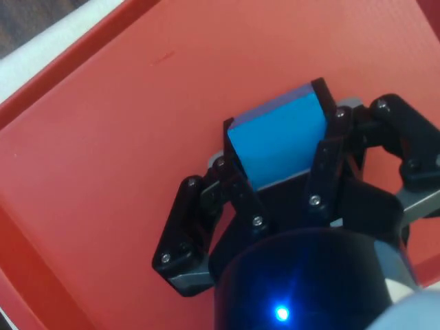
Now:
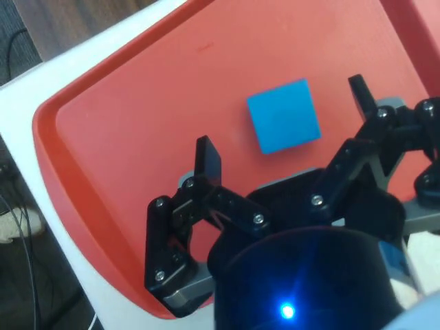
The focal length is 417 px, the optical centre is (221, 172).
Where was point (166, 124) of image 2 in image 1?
[122, 163]
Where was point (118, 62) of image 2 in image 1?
[47, 84]
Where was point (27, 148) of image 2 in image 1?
out of view
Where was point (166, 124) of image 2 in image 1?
[122, 162]
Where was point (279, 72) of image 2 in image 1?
[268, 87]
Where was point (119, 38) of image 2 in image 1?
[48, 51]
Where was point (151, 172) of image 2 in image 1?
[108, 225]
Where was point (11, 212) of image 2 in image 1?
out of view
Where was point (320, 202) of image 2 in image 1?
moved
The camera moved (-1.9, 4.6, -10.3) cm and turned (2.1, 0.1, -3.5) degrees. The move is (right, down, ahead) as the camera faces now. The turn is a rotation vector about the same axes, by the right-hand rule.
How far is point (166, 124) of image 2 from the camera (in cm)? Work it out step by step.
Match in image 1: (122, 163)
Lens distortion: small
With the camera's turn undone = (122, 163) rotated by (-2.1, -0.1, 3.5) degrees = (122, 172)
Shift in y = 172 - 124 = 48 px
Pixels from centre = 172 - 172 = 0 px
Depth = (focal length * move down - pixels from centre * move ahead) / shift = (417 * 4.6 - 0 * (-10.3)) / 48 = (1918.2 - 0) / 48 = 1918.2 / 48 = 40.0 cm
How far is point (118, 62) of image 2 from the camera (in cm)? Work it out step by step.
Match in image 1: (47, 84)
Lens distortion: small
With the camera's turn undone = (47, 84) rotated by (-2.1, -0.1, 3.5) degrees = (53, 89)
Shift in x = 53 - 118 = -65 px
Pixels from centre = 53 - 221 = -168 px
Depth = (focal length * move right - pixels from centre * move ahead) / shift = (417 * (-1.9) - (-168) * (-10.3)) / (-65) = (-792.3 - 1730.4) / (-65) = -2522.7 / (-65) = 38.8 cm
